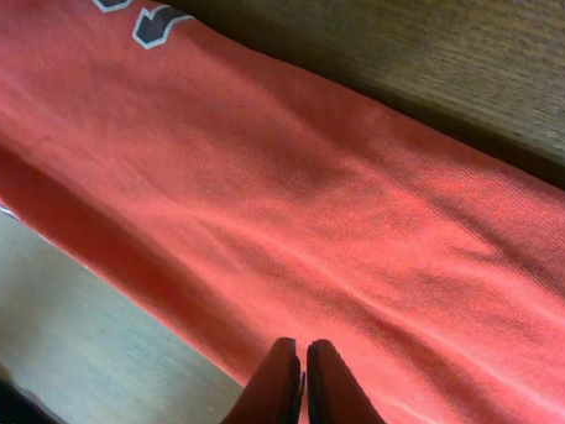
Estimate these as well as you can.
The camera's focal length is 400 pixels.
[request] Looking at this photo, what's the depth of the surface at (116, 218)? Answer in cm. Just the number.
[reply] 18.8
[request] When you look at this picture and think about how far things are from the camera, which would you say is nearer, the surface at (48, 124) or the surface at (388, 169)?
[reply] surface at (388, 169)
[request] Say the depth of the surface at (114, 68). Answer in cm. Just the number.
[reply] 14.6
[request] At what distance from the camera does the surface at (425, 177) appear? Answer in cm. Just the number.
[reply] 11.2
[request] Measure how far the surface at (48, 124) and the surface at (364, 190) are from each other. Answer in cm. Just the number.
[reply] 13.8
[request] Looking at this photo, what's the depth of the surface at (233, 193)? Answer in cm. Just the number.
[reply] 14.1
